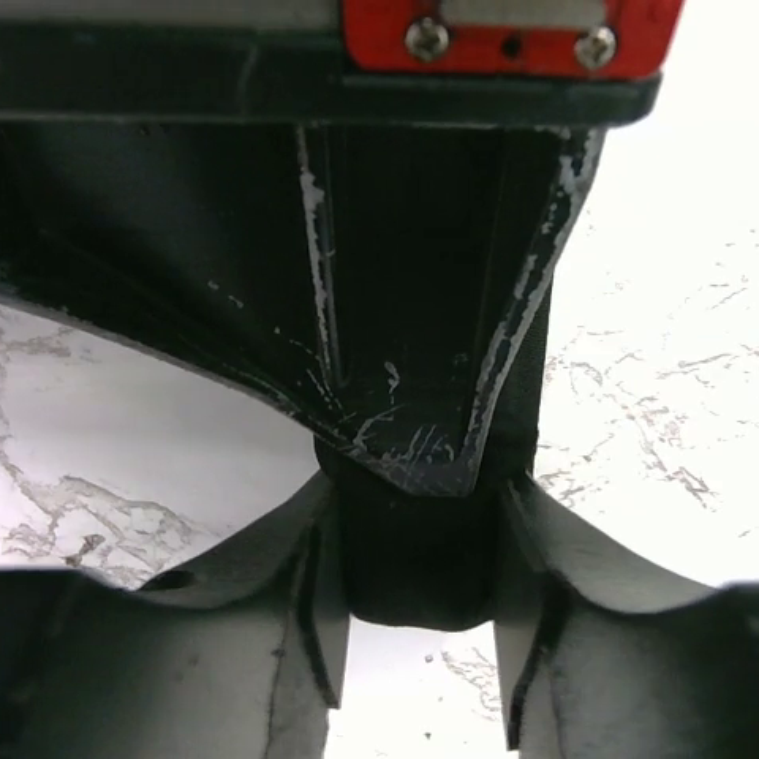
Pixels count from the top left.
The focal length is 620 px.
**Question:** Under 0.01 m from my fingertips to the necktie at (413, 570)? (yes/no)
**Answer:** No

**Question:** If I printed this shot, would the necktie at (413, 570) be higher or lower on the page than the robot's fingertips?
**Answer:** Lower

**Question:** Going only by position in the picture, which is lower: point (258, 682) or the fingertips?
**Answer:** Point (258, 682)

